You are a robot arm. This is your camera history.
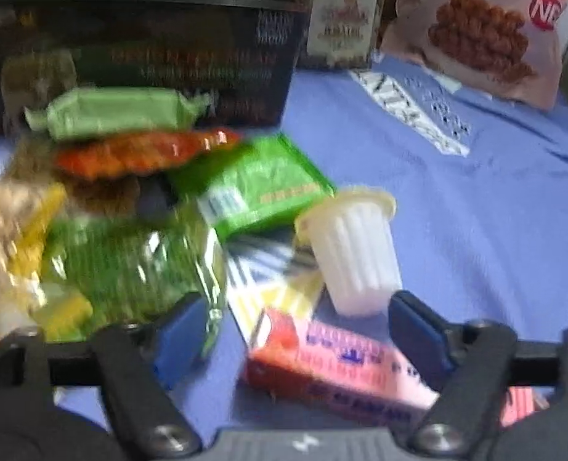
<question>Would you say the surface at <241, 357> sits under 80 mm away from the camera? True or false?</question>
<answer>false</answer>
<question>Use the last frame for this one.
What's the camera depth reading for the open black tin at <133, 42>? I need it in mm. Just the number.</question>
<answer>229</answer>
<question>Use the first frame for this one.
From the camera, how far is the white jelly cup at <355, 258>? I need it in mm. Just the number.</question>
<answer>190</answer>
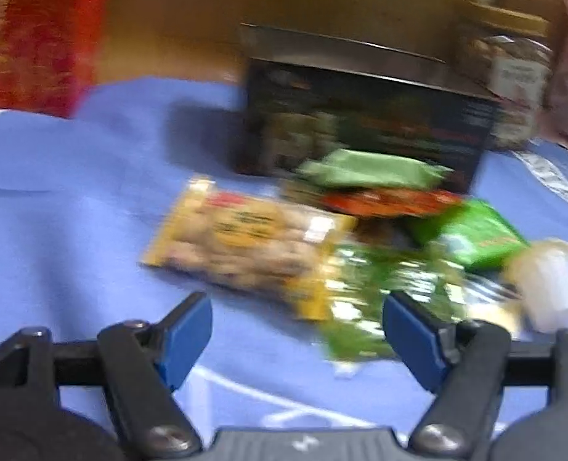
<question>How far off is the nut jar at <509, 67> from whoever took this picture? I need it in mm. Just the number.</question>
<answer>418</answer>
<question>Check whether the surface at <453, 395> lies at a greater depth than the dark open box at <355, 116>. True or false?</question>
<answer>false</answer>
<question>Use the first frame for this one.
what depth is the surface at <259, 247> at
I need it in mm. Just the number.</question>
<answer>217</answer>
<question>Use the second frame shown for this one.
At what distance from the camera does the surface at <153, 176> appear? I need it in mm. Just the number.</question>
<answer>287</answer>
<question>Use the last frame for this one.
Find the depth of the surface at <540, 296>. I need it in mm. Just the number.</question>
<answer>236</answer>
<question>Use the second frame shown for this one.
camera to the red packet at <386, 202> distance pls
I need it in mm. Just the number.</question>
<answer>267</answer>
